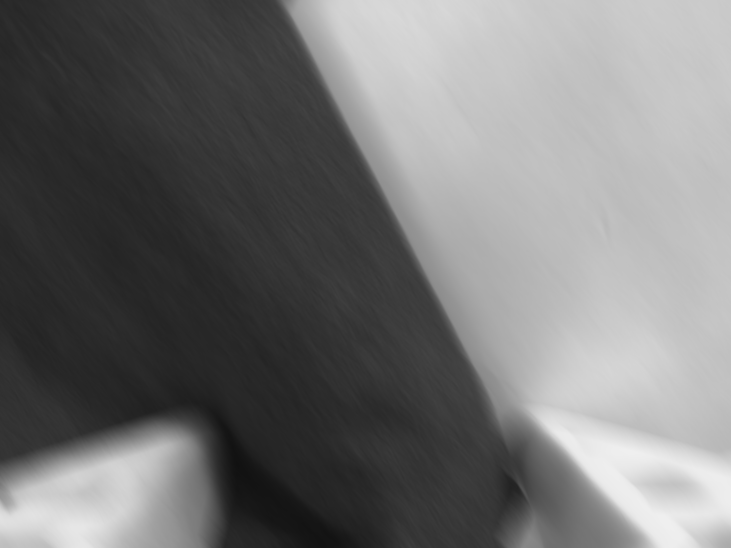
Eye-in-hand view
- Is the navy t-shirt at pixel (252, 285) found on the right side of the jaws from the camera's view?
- no
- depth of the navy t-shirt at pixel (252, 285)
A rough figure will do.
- roughly 7 cm
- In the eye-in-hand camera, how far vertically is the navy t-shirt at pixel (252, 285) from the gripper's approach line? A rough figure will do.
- up: 4 cm
